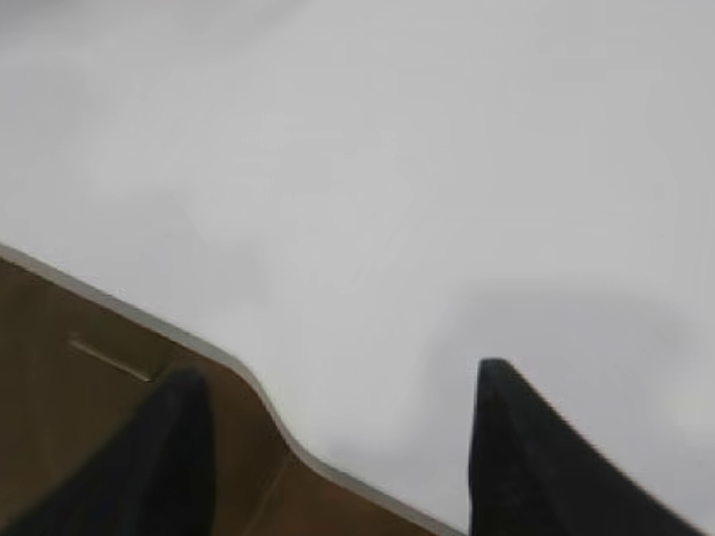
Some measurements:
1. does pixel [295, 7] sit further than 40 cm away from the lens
Yes
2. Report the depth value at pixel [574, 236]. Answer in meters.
Maybe 0.411 m.
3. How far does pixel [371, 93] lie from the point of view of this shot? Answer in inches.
Roughly 18.0 in from the viewpoint.
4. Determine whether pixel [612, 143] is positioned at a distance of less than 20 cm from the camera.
No
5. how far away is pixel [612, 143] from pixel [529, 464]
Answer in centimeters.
It comes to 38.3 cm.
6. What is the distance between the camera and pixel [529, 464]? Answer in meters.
Depth: 0.090 m.
